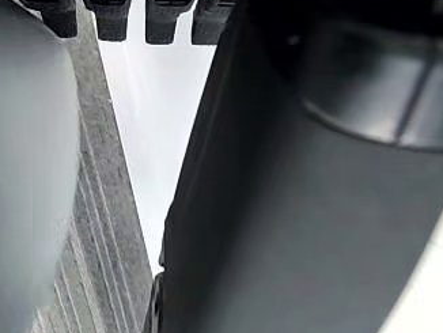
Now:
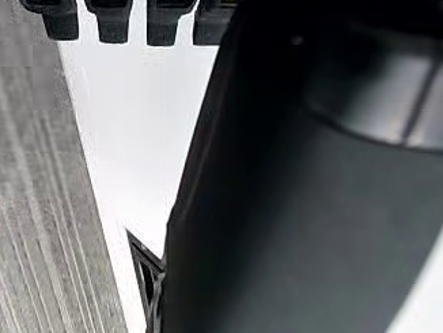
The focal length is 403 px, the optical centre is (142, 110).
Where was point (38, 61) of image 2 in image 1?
[85, 91]
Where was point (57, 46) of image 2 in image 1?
[105, 74]
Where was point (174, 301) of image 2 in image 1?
on the gripper
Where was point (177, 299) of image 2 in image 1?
on the gripper
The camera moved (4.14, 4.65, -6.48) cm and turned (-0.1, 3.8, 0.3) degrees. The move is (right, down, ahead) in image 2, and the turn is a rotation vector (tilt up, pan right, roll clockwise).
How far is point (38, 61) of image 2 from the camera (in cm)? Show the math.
Same point in image 1: (85, 91)
Lens distortion: small
Without the rotation = (85, 91) rotated by (0.1, -3.8, -0.3) degrees = (57, 90)
Shift in y = 90 − 61 = 29 px
Pixels from centre = 90 − 110 = -20 px
Depth = (focal length × move down − pixels from centre × move ahead) / shift = (403 × 4.65 − (-20) × (-6.48)) / 29 = (1873.95 − 129.6) / 29 = 1744.35 / 29 = 60.1 cm
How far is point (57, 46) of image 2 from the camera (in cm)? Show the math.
Same point in image 1: (105, 74)
Lens distortion: small
Without the rotation = (105, 74) rotated by (0.1, -3.8, -0.3) degrees = (78, 73)
Shift in y = 73 − 46 = 27 px
Pixels from centre = 73 − 110 = -37 px
Depth = (focal length × move down − pixels from centre × move ahead) / shift = (403 × 4.65 − (-37) × (-6.48)) / 27 = (1873.95 − 239.76) / 27 = 1634.19 / 27 = 60.5 cm
